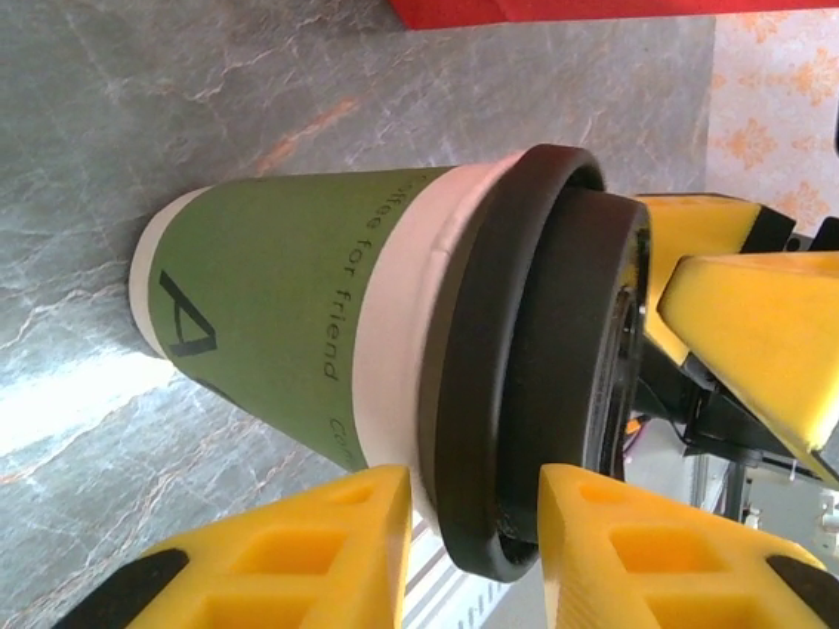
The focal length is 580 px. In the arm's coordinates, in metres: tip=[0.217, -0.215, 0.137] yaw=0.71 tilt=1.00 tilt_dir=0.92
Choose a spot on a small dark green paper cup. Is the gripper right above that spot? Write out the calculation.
Small dark green paper cup: at (283, 320)
Going straight down, the gripper lands at: (466, 487)
Gap right in the image: about 0.002 m
Gap up in the image: about 0.019 m
Image right, in the arm's axes = (cos(yaw), sin(yaw)) = (cos(0.71), sin(0.71)) = (0.758, 0.652)
Image up, in the arm's axes = (-sin(yaw), cos(yaw)) = (-0.652, 0.758)
Move = gap right * image right + gap up * image up = 0.002 * (0.758, 0.652) + 0.019 * (-0.652, 0.758) = (-0.011, 0.016) m
New position = tip + move = (0.217, -0.215) + (-0.011, 0.016) = (0.206, -0.199) m
Length of the move = sqrt((-0.011)^2 + 0.016^2) = 0.019 m
Lined up (within 0.02 m)? 0.019 < 0.02, so yes
